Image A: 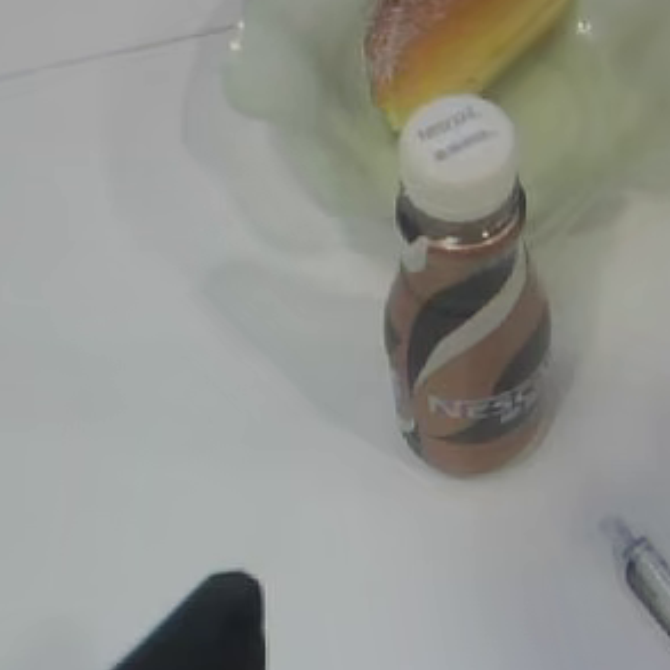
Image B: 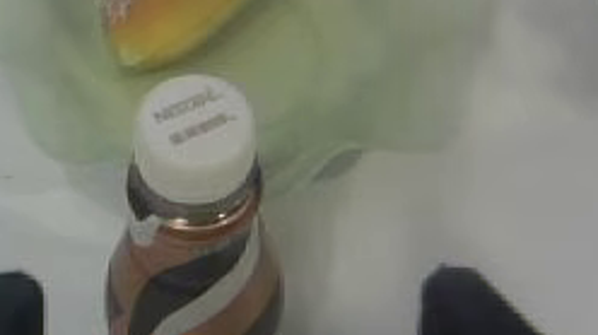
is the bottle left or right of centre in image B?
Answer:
Left
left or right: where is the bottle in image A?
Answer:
Right
